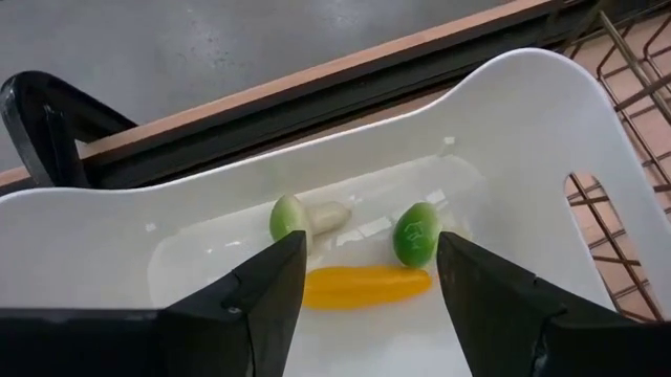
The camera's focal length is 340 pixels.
Is the separation between the white tray at <524, 135> and the camera under 10 inches?
yes
Which one's nearer, the spot at <398, 169> or the spot at <546, 261>? Tell me briefly.
The spot at <546, 261> sits closer.
How far from the camera would you say the spot at <345, 289> is? Tell me briefly.
The depth is 6.0 inches.
From the camera, how far is the spot at <285, 303>? Tell me briefly.
Close to 3.5 inches.
Tell me: the spot at <264, 216> or the spot at <107, 43>, which is nearer the camera? Tell me briefly.
Looks like the spot at <264, 216>.
If I'm looking through this camera, how far away is the spot at <409, 171>? Tell me briefly.
The depth is 6.9 inches.
